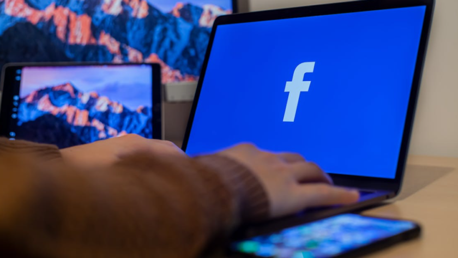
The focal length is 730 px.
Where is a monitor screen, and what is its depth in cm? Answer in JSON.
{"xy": [313, 88], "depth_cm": 93.9}
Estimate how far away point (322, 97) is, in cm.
92.8
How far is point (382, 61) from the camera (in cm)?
89.5
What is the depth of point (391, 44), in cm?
89.5
